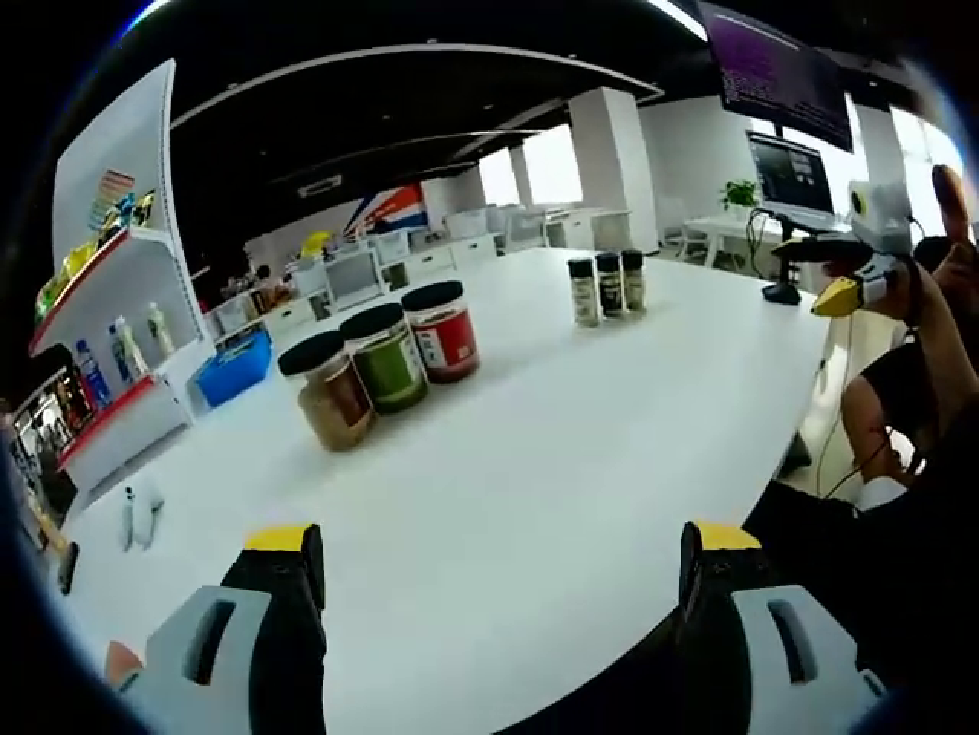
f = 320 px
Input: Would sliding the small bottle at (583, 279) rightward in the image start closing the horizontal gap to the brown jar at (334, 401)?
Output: no
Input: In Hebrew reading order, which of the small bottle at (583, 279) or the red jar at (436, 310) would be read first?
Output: the small bottle
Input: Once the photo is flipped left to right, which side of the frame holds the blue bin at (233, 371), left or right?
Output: right
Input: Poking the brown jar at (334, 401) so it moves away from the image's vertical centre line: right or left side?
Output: right
